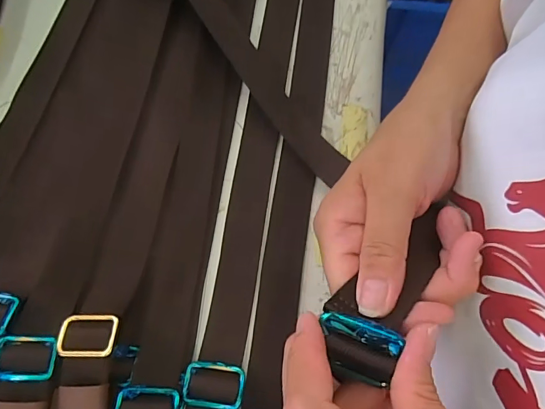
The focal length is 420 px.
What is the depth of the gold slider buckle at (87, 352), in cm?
31.2
